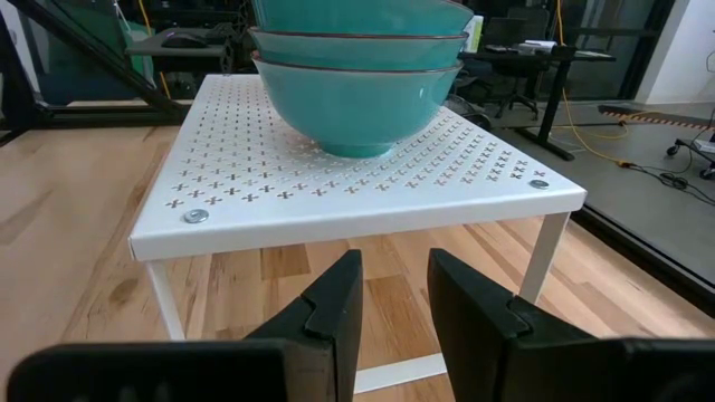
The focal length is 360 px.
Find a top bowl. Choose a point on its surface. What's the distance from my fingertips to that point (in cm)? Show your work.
Where the fingertips would meet: at (400, 263), depth ≈ 10.9 cm
Top bowl: at (375, 17), depth ≈ 15.2 cm
Forward = object depth − fingertip depth = 15.2 − 10.9 = 4.3 cm
Right of the fingertips ≈ -0.6 cm
Down from the fingertips ≈ -9.7 cm
Total distance = √(forward² + right² + down²) = √(4.3² + (-0.6)² + (-9.7)²) = 10.6 cm
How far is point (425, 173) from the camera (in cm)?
20.3
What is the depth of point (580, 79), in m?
3.761
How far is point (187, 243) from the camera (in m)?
0.143
